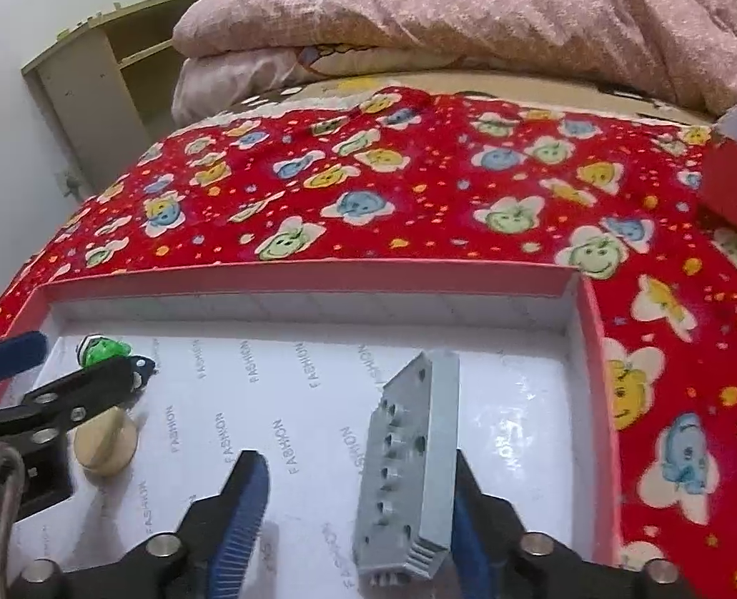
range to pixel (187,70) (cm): 68.1
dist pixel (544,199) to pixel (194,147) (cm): 35.7
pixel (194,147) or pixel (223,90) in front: pixel (194,147)
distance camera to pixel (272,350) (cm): 18.0
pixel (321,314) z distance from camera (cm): 17.8
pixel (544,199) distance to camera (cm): 23.6
